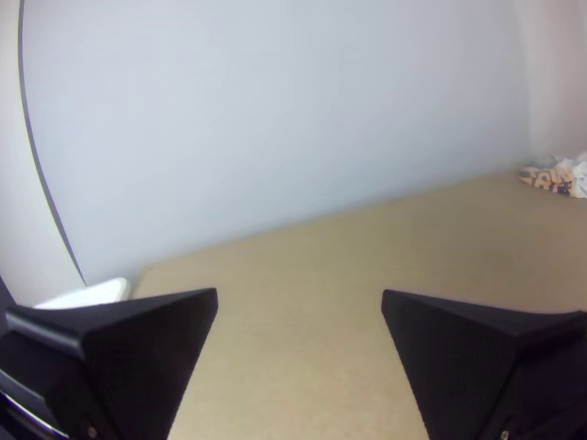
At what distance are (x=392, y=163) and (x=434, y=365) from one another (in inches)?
31.73

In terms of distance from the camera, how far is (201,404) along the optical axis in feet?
0.81

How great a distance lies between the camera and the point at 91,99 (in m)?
0.58

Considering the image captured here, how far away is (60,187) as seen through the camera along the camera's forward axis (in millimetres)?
655

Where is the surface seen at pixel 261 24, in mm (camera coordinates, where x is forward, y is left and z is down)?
(594, 85, -505)

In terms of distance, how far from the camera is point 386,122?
75.0 centimetres

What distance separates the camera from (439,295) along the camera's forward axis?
1.063ft

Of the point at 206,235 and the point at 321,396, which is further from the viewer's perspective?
the point at 206,235

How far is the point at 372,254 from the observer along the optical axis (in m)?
0.46

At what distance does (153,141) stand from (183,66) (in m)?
0.21

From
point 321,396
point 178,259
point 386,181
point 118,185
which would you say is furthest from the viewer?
point 386,181

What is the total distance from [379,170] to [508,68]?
0.73 meters

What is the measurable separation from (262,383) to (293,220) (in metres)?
0.58

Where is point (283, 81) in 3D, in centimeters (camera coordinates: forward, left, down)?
(66.6, 2.7, -35.7)

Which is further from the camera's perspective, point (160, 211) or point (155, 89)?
point (160, 211)

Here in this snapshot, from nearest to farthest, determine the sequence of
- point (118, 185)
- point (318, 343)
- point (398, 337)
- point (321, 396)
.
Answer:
1. point (398, 337)
2. point (321, 396)
3. point (318, 343)
4. point (118, 185)

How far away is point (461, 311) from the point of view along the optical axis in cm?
6.2

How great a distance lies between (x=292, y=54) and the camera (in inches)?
25.20

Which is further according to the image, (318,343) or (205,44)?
(205,44)

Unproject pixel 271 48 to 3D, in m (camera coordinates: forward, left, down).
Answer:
(0.625, 0.059, -0.441)

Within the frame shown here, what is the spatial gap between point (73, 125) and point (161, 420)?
0.87 m

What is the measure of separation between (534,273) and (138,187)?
90.8cm

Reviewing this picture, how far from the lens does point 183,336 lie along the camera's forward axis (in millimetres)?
79
